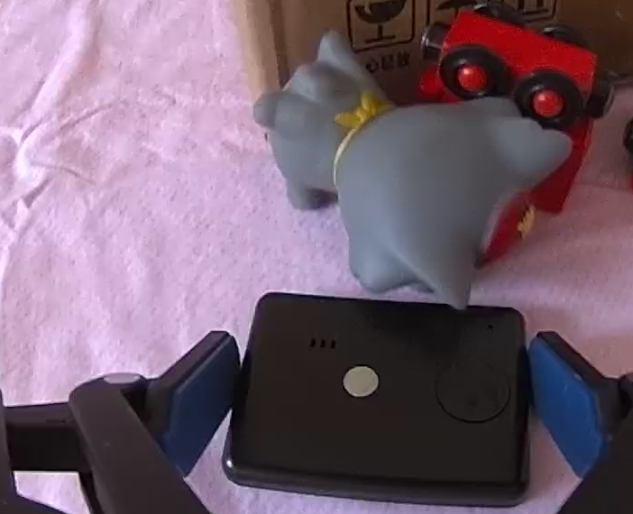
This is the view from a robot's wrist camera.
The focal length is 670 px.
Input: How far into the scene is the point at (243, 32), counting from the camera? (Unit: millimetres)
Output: I'd say 186 millimetres.
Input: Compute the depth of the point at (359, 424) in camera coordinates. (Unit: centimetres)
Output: The point at (359, 424) sits about 14.3 centimetres away.
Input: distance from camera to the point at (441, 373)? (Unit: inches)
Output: Approximately 5.8 inches.
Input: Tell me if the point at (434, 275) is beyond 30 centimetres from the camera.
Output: No
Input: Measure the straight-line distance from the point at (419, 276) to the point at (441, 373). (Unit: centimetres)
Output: It's about 2.3 centimetres.
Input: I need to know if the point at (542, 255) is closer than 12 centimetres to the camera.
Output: No
